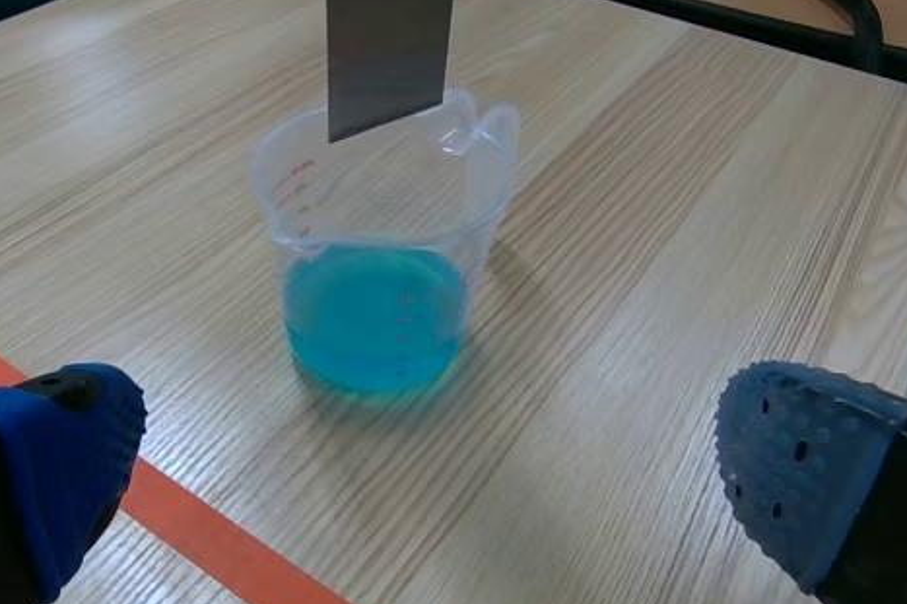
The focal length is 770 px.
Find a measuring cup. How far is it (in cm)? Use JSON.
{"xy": [385, 218], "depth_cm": 33.4}
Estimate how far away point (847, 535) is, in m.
0.088
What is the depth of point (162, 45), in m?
0.517
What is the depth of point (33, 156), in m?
0.421
